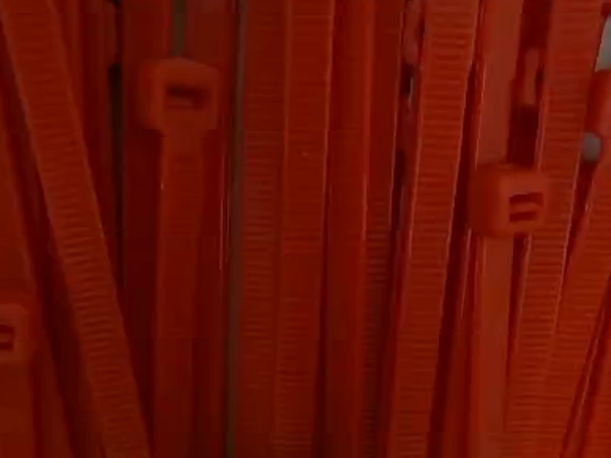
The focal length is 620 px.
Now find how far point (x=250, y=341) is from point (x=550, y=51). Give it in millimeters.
53 mm
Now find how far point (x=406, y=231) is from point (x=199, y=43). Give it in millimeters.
35 mm
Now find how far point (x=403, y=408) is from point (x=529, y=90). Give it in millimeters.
45 mm
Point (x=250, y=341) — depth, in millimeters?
81 mm
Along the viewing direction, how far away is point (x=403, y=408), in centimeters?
8.4 cm
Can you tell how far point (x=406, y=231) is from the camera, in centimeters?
8.1 cm
